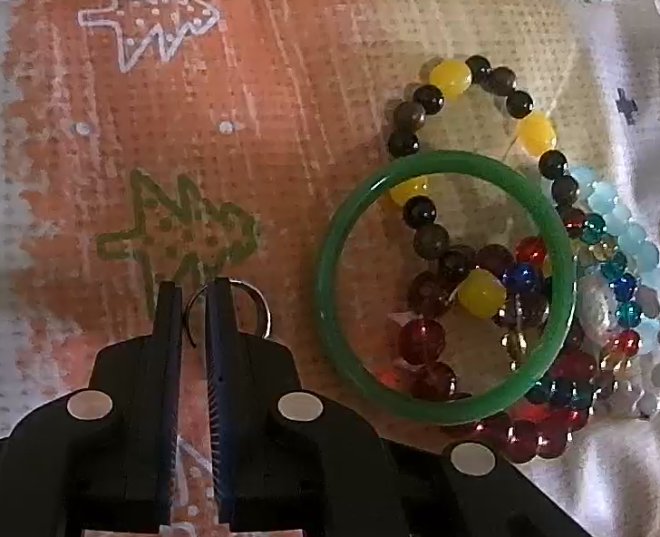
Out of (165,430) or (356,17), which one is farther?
(356,17)

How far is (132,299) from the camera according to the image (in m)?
0.129

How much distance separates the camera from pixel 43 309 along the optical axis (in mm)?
120

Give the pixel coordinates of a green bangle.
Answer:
(440, 166)

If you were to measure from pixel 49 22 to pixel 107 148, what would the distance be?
0.146 ft

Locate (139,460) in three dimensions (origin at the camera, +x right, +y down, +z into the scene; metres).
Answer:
(-0.025, 0.027, 0.071)

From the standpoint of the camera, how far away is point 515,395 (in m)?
0.142

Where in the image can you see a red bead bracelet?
(427,337)

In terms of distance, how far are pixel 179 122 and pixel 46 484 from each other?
0.107 meters

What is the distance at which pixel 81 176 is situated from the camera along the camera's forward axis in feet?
0.425

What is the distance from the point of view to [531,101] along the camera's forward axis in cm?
17.6

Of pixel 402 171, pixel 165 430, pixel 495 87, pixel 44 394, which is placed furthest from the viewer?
pixel 495 87

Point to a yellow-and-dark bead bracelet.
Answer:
(450, 77)

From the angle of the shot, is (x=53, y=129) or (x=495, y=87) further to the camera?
(x=495, y=87)

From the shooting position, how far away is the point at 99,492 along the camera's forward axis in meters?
0.066

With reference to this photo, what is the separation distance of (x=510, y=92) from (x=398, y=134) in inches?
1.86

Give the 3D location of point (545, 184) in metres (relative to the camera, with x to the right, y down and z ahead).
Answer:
(0.076, -0.025, 0.182)

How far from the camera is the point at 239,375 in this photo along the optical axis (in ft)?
0.307

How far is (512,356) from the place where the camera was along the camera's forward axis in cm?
15.0

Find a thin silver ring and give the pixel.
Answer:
(259,305)

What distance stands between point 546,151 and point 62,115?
0.149 metres
